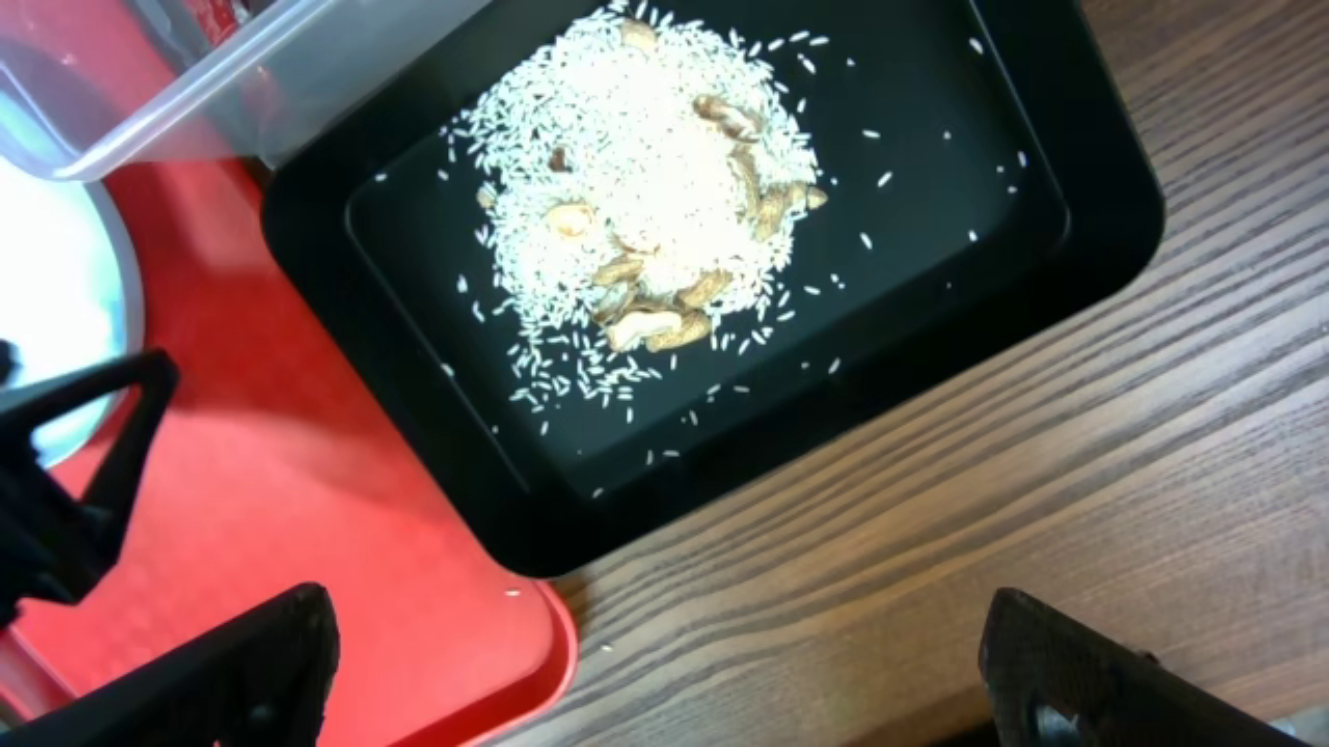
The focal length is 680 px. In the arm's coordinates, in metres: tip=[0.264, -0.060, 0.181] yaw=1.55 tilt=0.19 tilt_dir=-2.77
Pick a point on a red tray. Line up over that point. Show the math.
Red tray: at (287, 496)
Where the gripper would land: (693, 342)
Gap right in the picture ≈ -0.191 m
Gap up in the picture ≈ -0.081 m
Picture right, in the arm's axes = (cos(yaw), sin(yaw)) = (cos(1.55), sin(1.55)) = (0.021, 1.000)
Picture up, in the arm's axes = (-sin(yaw), cos(yaw)) = (-1.000, 0.021)
Move = gap right × picture right + gap up × picture up = -0.191 × (0.021, 1.000) + (-0.081) × (-1.000, 0.021) = (0.077, -0.193) m
New position = tip + move = (0.264, -0.060) + (0.077, -0.193) = (0.341, -0.253) m
Distance to move = √(0.077² + (-0.193)²) = 0.208 m
Lined up already (within 0.02 m)? 0.208 ≥ 0.02, so no
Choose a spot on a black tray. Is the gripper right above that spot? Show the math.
Black tray: at (947, 297)
Where the gripper would land: (693, 342)
Gap right in the picture ≈ 0.100 m
Gap up in the picture ≈ 0.020 m
Picture right, in the arm's axes = (cos(yaw), sin(yaw)) = (cos(1.55), sin(1.55)) = (0.021, 1.000)
Picture up, in the arm's axes = (-sin(yaw), cos(yaw)) = (-1.000, 0.021)
Move = gap right × picture right + gap up × picture up = 0.100 × (0.021, 1.000) + 0.020 × (-1.000, 0.021) = (-0.018, 0.100) m
New position = tip + move = (0.264, -0.060) + (-0.018, 0.100) = (0.246, 0.040) m
Distance to move = √((-0.018)² + 0.100²) = 0.102 m
Lined up (within 0.02 m)? 0.102 ≥ 0.02, so no
